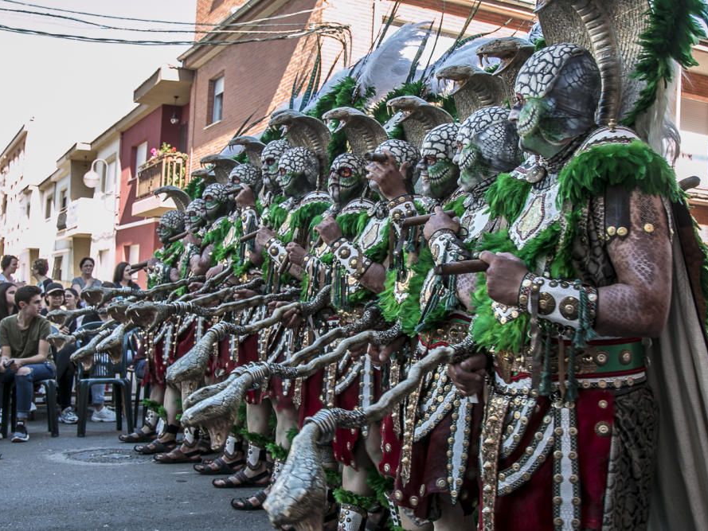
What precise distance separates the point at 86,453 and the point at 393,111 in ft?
13.8

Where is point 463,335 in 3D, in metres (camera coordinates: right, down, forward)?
(0.40, 0.26, 2.92)

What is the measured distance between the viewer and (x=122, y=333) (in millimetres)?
3784

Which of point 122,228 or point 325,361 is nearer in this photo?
point 325,361

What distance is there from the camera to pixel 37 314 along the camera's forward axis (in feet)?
27.0

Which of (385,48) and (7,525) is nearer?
(7,525)

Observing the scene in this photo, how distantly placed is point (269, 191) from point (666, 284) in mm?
3744

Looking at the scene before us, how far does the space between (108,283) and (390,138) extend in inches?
242

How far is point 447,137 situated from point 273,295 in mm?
1673

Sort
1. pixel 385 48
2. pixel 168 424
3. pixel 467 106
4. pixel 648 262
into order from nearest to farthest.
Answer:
pixel 648 262
pixel 467 106
pixel 385 48
pixel 168 424

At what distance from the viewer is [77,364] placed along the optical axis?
8910mm

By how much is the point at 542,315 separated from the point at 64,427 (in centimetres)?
747

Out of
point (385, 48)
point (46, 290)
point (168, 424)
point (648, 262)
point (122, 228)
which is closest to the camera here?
point (648, 262)

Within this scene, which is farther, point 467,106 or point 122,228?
point 122,228

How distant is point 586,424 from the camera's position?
2.24 meters

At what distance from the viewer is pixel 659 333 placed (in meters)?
2.19

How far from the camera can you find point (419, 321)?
301cm

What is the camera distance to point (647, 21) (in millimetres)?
2487

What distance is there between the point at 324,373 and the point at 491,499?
1.92 metres

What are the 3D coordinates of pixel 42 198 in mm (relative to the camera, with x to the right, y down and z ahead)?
(-13005, -2794, 33228)

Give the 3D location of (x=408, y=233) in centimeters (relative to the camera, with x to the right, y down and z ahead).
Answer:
(22, -13, 330)

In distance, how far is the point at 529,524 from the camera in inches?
89.6

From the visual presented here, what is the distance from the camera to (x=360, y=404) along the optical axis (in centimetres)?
383
